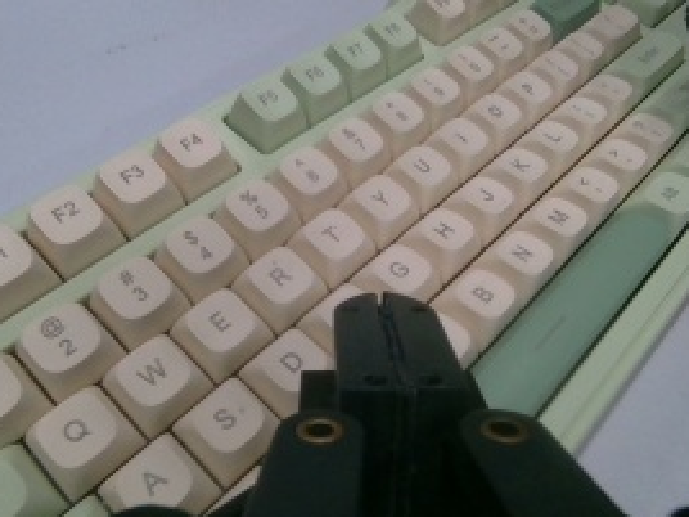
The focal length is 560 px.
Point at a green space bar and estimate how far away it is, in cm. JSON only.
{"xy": [538, 351], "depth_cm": 13.3}
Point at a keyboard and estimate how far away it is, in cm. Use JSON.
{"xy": [492, 160], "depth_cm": 17.4}
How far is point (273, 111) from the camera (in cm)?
16.2
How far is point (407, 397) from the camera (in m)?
0.078
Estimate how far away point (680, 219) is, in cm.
16.1
